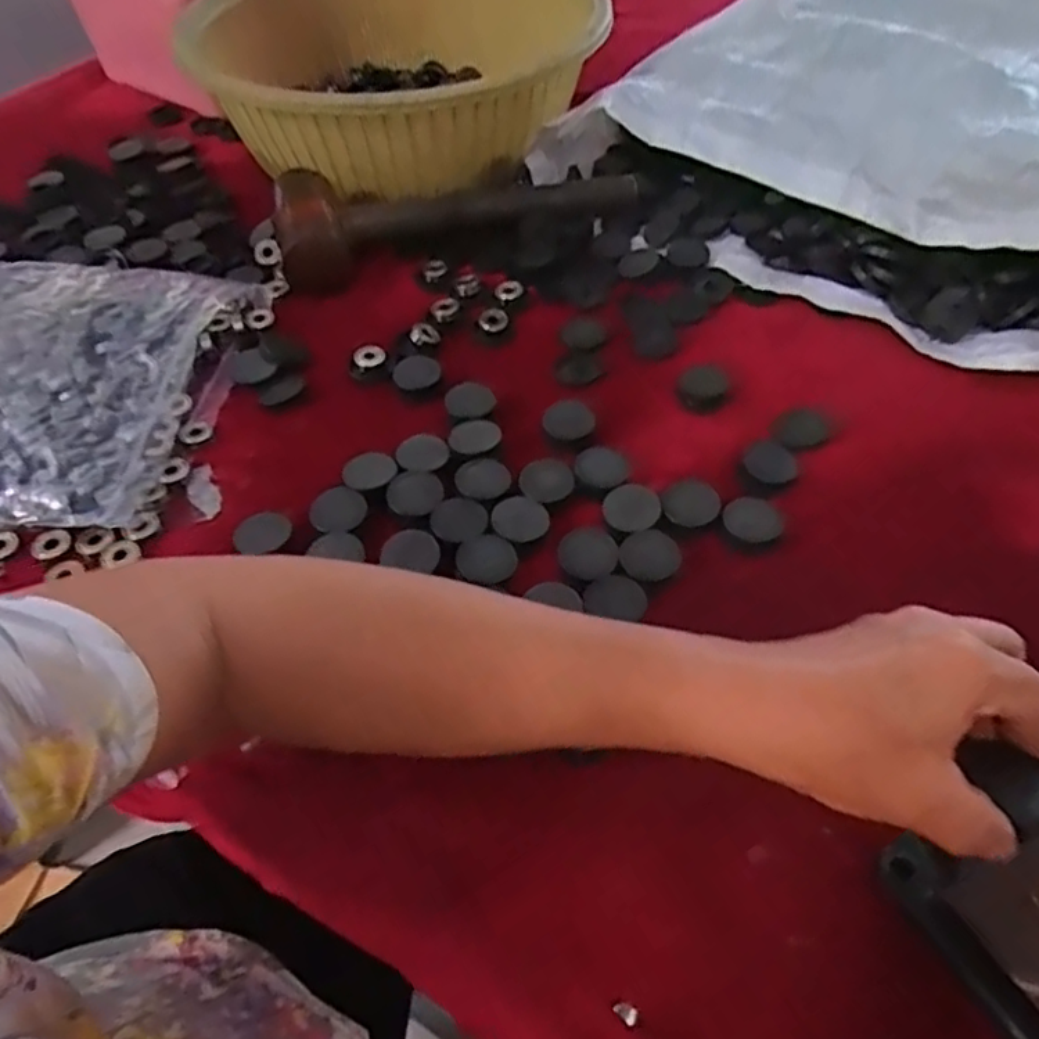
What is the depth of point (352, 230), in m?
0.622
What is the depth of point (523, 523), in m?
0.455
